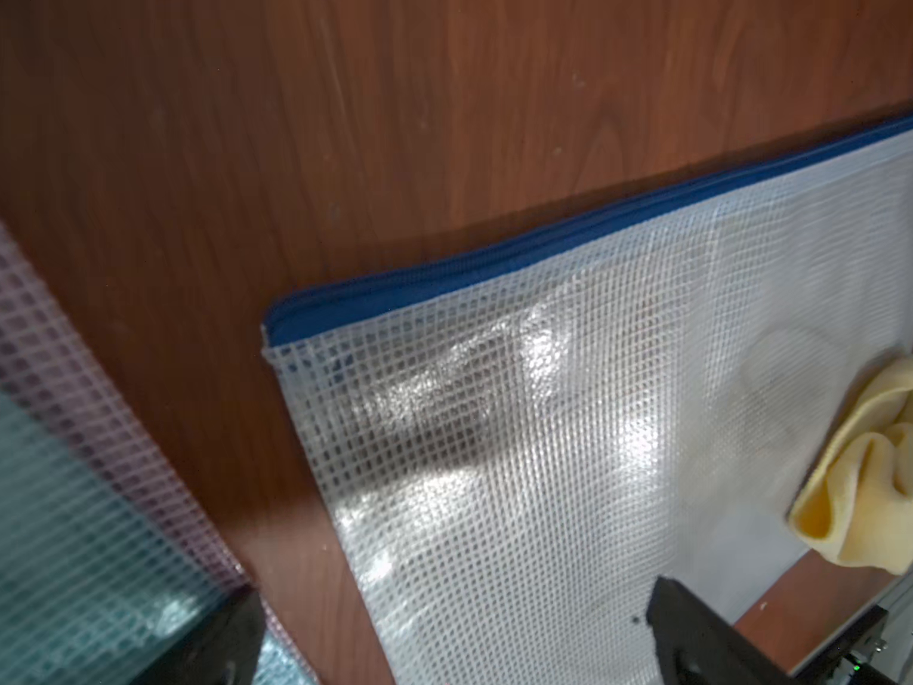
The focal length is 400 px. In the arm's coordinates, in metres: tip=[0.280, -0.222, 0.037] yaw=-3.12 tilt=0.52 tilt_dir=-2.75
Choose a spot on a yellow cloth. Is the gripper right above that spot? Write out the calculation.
Yellow cloth: pixel (864, 511)
Where the gripper would land: (424, 530)
Error right in the picture ≈ 0.264 m
Error up in the picture ≈ -0.068 m (as if seen from straight overhead; perspective puts the point's pixel above the landing spot)
Picture right, in the arm's axes = (cos(yaw), sin(yaw)) = (cos(-3.12), sin(-3.12)) = (-1.000, -0.022)
Picture up, in the arm's axes = (-sin(yaw), cos(yaw)) = (0.022, -1.000)
Move = error right · picture right + error up · picture up = 0.264 · (-1.000, -0.022) + (-0.068) · (0.022, -1.000) = (-0.265, 0.062) m
Target = tip + move = (0.280, -0.222) + (-0.265, 0.062) = (0.015, -0.160) m
Distance to move = √((-0.265)² + 0.062²) = 0.272 m
Lined up (within 0.02 m)? 0.272 ≥ 0.02, so no
